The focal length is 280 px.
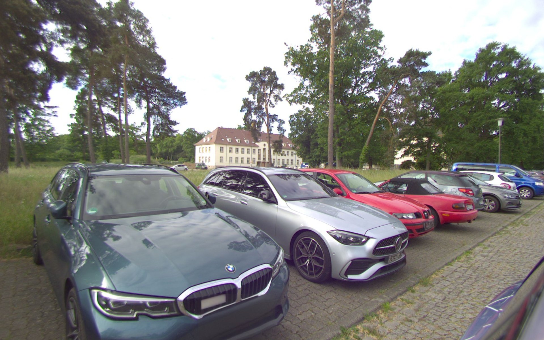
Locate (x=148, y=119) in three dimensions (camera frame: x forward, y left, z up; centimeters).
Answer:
(4435, 1883, 715)

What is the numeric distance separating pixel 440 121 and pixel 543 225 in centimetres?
5806

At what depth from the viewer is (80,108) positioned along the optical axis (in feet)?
146

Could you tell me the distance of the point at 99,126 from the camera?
49367 mm

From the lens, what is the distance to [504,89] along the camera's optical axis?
185 feet

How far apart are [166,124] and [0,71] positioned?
1669 inches

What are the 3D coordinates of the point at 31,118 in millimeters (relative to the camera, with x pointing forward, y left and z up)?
(77295, 65150, 12652)

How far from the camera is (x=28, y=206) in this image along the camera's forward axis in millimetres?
4732

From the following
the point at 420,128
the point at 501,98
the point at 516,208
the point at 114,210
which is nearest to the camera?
the point at 114,210

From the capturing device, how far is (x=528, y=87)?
5520cm

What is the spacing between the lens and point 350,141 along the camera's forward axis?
51.1 metres

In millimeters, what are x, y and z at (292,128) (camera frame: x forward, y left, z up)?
(79392, -6842, 10365)

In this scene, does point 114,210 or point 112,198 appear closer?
point 112,198

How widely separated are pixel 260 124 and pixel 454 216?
55.5m

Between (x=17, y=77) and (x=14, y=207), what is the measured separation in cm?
297

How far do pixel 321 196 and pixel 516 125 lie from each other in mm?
65640

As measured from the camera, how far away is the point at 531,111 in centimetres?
5725

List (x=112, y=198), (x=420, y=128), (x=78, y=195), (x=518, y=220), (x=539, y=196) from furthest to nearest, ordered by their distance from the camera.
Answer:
(x=420, y=128), (x=539, y=196), (x=518, y=220), (x=112, y=198), (x=78, y=195)

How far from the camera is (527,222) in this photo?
8.35m

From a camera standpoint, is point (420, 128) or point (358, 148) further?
point (420, 128)

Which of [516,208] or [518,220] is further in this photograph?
[516,208]

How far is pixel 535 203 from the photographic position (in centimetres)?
1288

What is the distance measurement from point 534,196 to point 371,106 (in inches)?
1568
